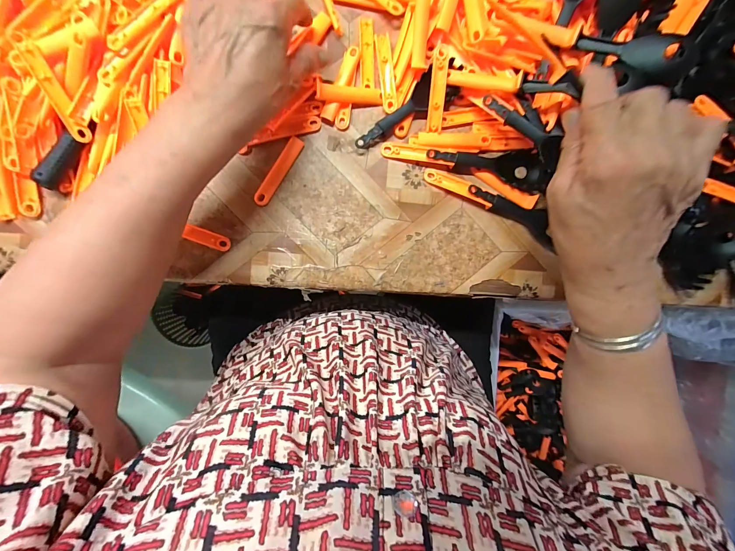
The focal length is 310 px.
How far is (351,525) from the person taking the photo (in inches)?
6.17

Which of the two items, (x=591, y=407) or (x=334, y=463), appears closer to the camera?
(x=334, y=463)

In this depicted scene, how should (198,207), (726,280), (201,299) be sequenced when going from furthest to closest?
(201,299)
(726,280)
(198,207)

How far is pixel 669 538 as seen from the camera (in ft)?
0.68

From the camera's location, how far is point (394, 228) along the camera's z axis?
0.33 metres

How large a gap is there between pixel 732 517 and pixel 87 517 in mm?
1394

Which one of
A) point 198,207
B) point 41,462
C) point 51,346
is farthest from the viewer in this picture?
point 198,207

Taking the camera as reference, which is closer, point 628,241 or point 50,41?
point 628,241

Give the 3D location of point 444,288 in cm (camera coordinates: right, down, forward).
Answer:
(8.3, 1.4, 33.5)

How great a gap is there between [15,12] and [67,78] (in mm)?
55

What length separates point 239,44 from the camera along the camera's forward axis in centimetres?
22.0

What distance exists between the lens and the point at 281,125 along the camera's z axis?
0.31 m

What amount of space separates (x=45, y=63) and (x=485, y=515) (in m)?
0.47

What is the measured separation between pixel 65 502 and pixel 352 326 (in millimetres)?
231

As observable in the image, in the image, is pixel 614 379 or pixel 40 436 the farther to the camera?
pixel 614 379

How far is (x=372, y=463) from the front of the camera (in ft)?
0.62

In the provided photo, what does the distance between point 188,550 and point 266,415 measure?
0.08 metres

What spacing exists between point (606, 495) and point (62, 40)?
1.876 ft

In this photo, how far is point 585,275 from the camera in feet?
0.77

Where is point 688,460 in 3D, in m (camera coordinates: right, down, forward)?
(0.263, 0.152, 0.256)

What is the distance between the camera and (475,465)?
198 mm

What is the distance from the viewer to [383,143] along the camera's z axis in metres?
0.32

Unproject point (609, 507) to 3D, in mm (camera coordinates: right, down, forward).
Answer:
(177, 170, 229)
